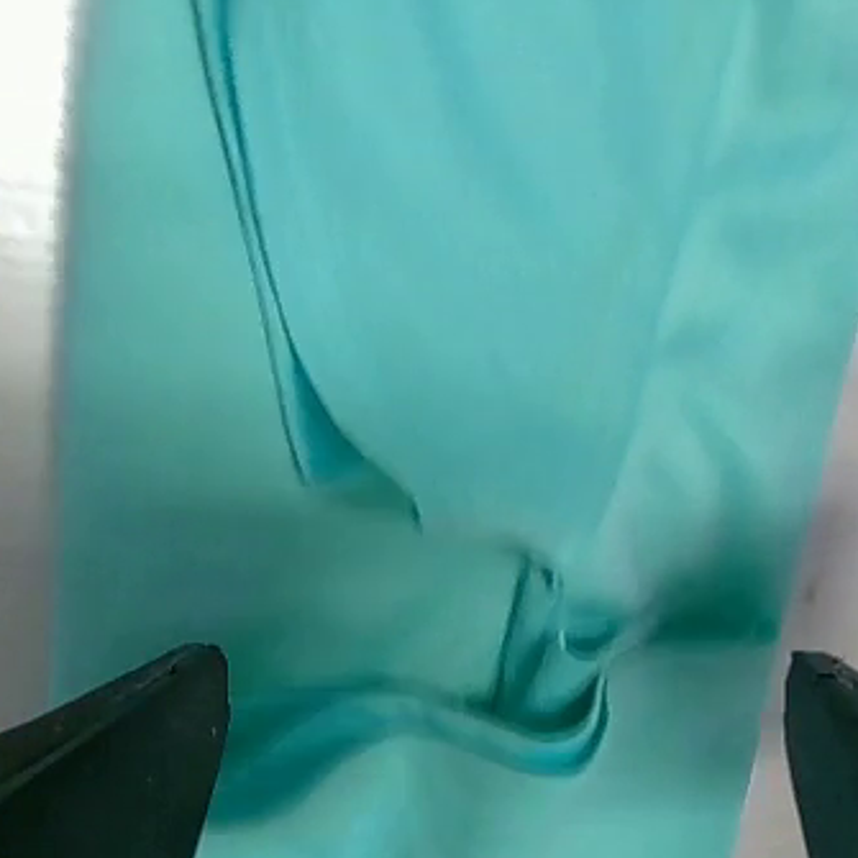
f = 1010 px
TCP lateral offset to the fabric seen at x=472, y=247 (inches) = left: 0.4
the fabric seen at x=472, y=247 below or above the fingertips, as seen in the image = above
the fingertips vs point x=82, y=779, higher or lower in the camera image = higher
